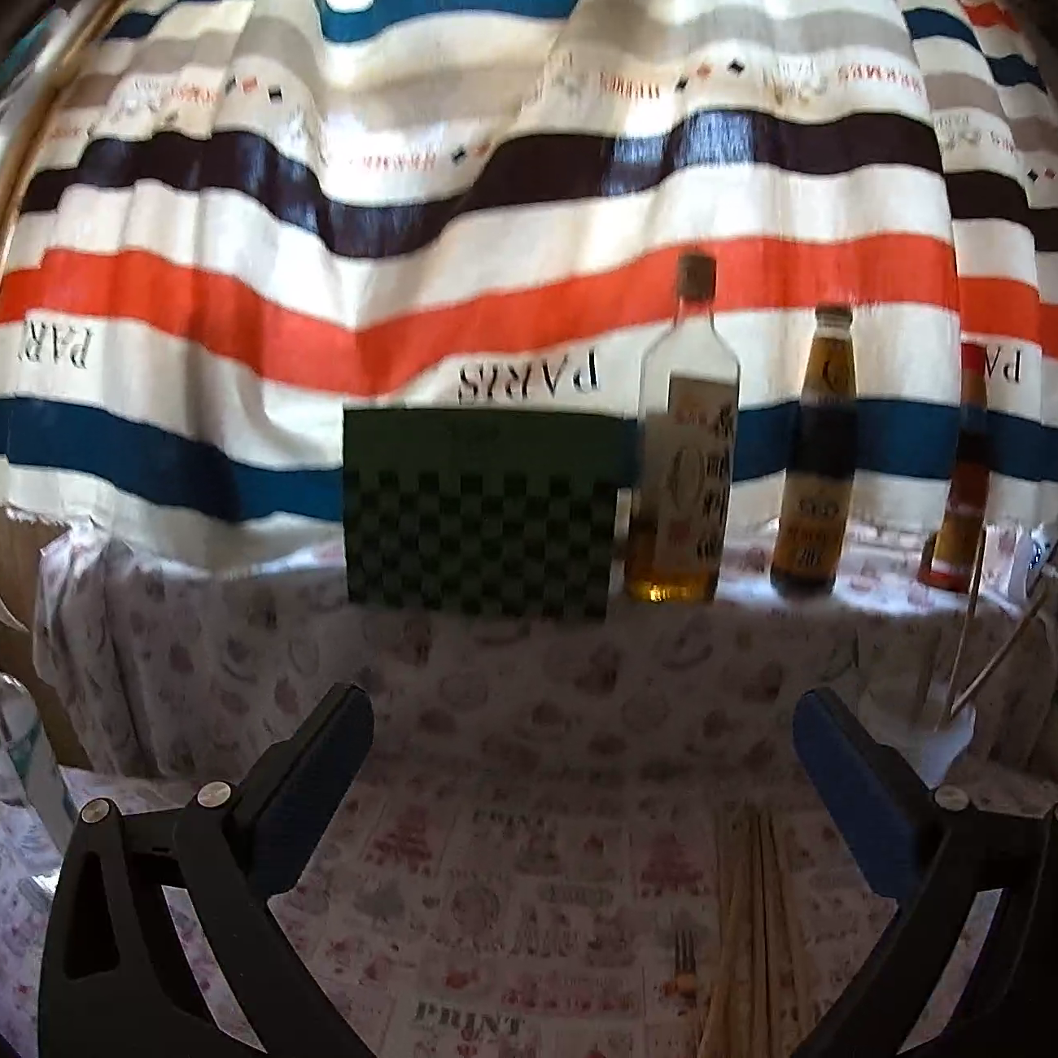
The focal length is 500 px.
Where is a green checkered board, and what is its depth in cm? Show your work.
Pixel: (498, 545)
Edge pixels: (475, 615), (480, 475)
Apparent size = sqrt((480 - 475)^2 + (615 - 475)^2) = 140 px
Real size: about 9.0 cm
Distance from the camera = focal length * real size / apparent size = 500 * 9.0 / 140 = 32.1 cm
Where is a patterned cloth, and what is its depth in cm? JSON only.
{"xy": [281, 211], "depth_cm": 28.5}
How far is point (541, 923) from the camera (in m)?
0.23
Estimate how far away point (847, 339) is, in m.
0.34
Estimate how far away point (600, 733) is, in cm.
35.9
